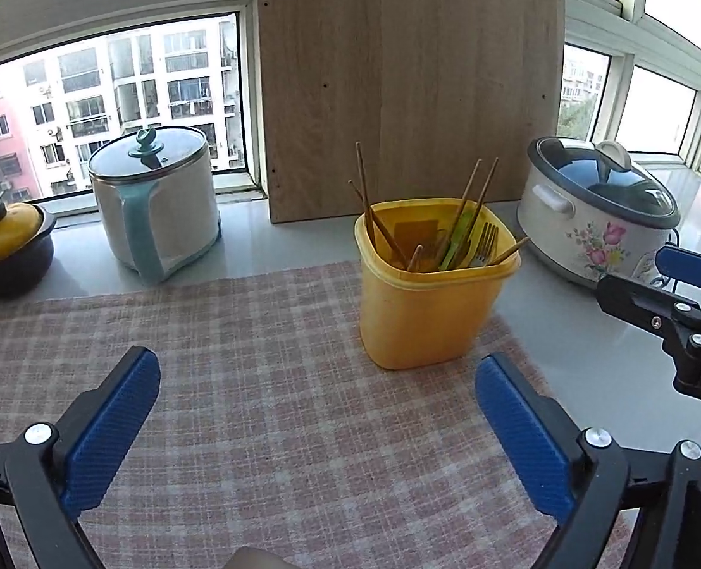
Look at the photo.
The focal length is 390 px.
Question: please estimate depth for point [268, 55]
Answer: 449 mm

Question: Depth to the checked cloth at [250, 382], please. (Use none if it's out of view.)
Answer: 377 mm

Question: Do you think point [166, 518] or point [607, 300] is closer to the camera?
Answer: point [607, 300]

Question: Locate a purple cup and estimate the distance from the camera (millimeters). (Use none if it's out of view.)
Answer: none

